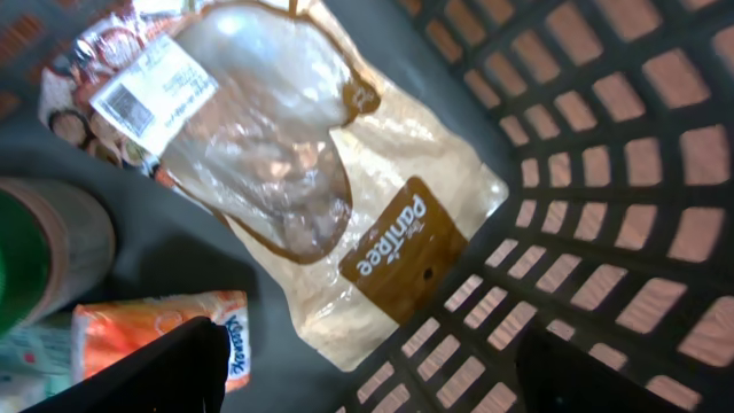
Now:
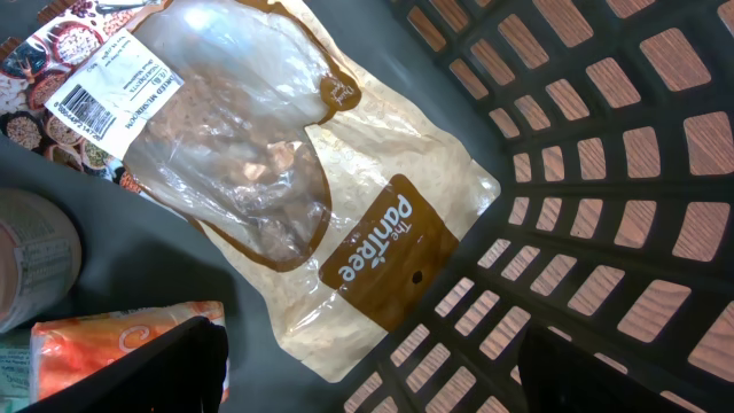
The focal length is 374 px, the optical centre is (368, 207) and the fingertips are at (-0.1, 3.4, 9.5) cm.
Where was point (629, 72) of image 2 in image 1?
[634, 87]
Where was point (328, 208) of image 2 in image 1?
[349, 206]
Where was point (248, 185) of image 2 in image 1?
[275, 182]
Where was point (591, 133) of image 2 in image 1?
[596, 142]
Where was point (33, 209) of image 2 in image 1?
[77, 200]
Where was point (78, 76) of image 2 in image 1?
[122, 78]
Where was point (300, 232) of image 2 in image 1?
[322, 228]
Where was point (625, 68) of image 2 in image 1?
[631, 83]
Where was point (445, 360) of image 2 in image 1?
[455, 351]
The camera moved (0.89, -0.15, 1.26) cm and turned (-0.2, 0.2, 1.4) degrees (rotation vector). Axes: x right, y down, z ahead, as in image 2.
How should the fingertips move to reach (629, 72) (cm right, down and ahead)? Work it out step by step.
Same point in image 1: (634, 87)
Lens distortion: small
With the camera's turn undone = (634, 87) rotated by (0.2, -0.2, -1.4) degrees = (629, 79)
Parallax in y = 79 − 72 = 7 px, too small to triangulate
Estimated depth ≈ 13.5 cm
Right of the camera ≈ 9.6 cm
Down from the camera ≈ -4.9 cm
From the fingertips = (right, down, depth) − fingertips = (9.6, -4.9, 13.5) − (-0.1, 3.4, 9.5) = (9.7, -8.3, 4.0) cm
Between the fingers? no
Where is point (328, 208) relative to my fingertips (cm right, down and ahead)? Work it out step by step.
Same point in image 1: (349, 206)
Lens distortion: small
With the camera's turn undone = (349, 206) rotated by (0.2, -0.2, -1.4) degrees = (348, 205)
Parallax in x = 348 − 328 = 20 px
Pixels from centre = 348 − 368 = -20 px
Depth = (focal length × move right − pixels from centre × move ahead) ÷ parallax = (374 × 0.89 − (-20) × 1.26) ÷ 20 = (332.86 − (-25.2)) ÷ 20 = 358.06 ÷ 20 = 17.9 cm
Right of the camera = (x − centre x) × depth ÷ focal length = (328 − 368) × 17.9 ÷ 374 = -1.9 cm
Down from the camera = (y − centre y) × depth ÷ focal length = (208 − 207) × 17.9 ÷ 374 = 0.0 cm
From the fingertips = (right, down, depth) − fingertips = (-1.9, 0.0, 17.9) − (-0.1, 3.4, 9.5) = (-1.8, -3.4, 8.4) cm
Between the fingers? no
